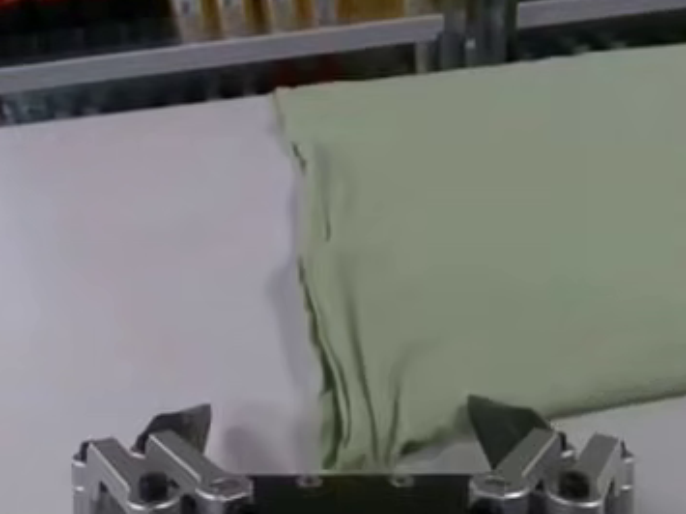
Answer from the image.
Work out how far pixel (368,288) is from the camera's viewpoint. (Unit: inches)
12.3 inches.
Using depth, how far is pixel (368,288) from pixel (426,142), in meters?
0.167 meters.
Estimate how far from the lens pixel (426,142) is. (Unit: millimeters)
444 millimeters.
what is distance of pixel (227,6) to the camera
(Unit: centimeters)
100.7 centimeters.
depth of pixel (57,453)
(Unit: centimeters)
23.8 centimeters.
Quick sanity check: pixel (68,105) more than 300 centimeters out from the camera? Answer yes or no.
No.
